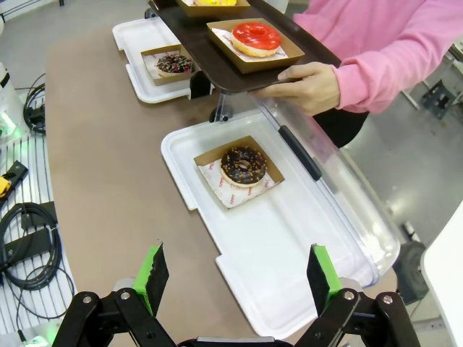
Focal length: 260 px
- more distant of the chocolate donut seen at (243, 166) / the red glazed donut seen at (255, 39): chocolate donut
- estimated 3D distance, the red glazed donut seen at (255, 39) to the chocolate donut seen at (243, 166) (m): 0.248
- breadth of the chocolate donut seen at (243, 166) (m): 0.091
